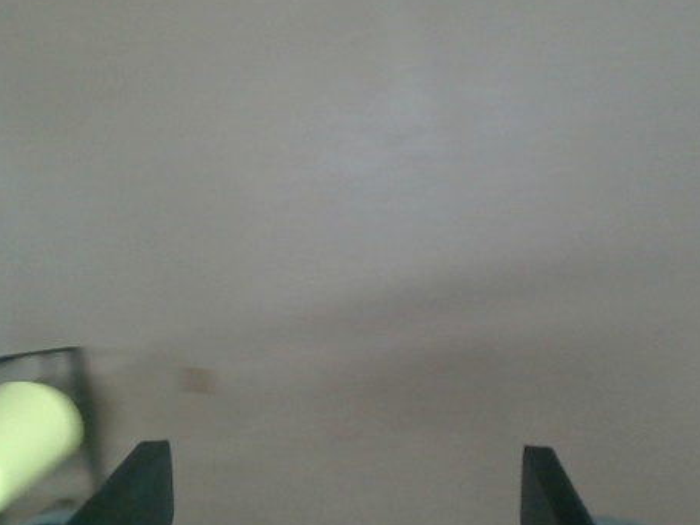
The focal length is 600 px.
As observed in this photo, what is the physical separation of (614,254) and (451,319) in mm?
155

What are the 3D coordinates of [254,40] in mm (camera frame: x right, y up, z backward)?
(-84, 197, -529)

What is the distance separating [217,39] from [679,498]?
0.585 metres

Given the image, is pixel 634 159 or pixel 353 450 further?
pixel 353 450

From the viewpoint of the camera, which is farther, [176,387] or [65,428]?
[176,387]

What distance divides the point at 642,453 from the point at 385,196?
1.072 ft

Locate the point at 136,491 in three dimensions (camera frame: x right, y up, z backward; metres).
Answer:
(-0.045, -0.049, -0.132)

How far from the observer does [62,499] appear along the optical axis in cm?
59.1

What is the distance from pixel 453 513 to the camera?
54.8 cm

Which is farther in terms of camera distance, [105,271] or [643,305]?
[105,271]

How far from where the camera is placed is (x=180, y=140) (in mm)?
546

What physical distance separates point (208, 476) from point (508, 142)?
41.3 cm

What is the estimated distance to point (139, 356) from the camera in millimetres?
570

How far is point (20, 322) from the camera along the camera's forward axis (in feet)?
1.902

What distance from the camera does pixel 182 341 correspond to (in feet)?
1.849

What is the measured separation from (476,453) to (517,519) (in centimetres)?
7.3

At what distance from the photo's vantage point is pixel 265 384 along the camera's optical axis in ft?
1.831

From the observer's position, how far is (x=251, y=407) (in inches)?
22.12

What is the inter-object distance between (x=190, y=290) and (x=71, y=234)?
0.401 ft

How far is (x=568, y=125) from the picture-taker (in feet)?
1.651

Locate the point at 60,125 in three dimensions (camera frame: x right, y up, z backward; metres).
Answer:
(-0.264, 0.126, -0.557)
